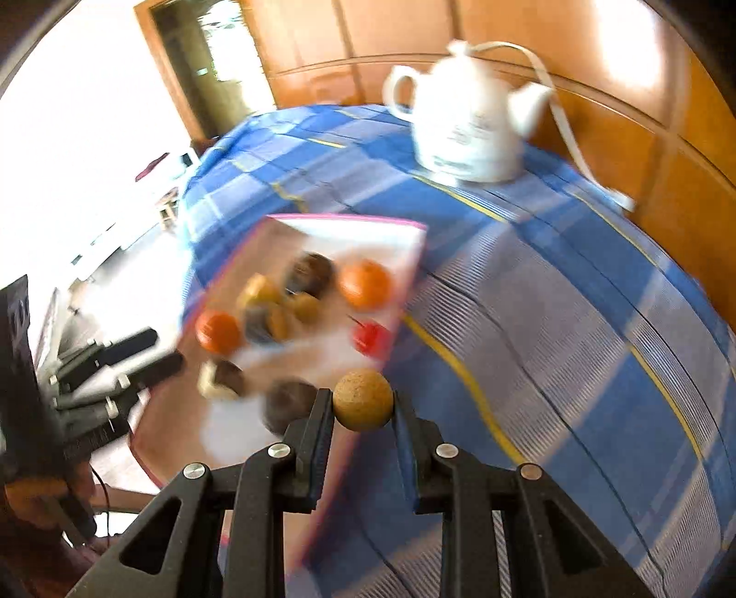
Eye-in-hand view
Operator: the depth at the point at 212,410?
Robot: 8.4 in
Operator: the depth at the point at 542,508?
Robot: 2.0 in
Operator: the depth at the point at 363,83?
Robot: 23.2 in
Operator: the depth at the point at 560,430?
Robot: 6.2 in
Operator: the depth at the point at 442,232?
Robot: 11.0 in
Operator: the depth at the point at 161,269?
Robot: 56.1 in
